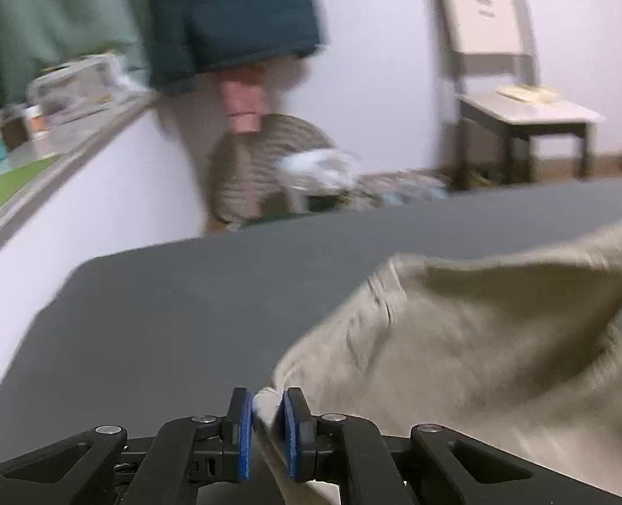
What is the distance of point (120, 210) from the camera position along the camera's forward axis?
0.834 metres

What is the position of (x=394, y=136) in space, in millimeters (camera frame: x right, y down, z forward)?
(341, -472, 1711)

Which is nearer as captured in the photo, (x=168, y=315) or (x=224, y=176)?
(x=168, y=315)

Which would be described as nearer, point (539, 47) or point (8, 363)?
point (8, 363)

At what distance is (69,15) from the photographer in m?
0.953

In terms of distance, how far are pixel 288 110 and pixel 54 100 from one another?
883 mm

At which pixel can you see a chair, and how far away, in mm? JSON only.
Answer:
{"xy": [516, 111], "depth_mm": 1246}

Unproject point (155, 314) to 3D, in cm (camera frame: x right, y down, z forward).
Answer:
(-16.1, 6.3, 42.9)

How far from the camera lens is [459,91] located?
155.8cm

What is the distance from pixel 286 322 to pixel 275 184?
1.258 meters

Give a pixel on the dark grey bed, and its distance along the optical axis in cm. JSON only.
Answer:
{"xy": [172, 308], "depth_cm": 43.7}

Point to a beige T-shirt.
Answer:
[489, 332]

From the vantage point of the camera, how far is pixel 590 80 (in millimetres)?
1566

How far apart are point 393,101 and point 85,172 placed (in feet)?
4.190

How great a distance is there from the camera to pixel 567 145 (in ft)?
5.487

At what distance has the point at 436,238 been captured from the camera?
1.598 feet

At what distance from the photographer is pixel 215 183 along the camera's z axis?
1680 millimetres

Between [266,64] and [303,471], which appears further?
[266,64]

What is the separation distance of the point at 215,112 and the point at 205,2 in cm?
50.6

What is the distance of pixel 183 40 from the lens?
1110 mm
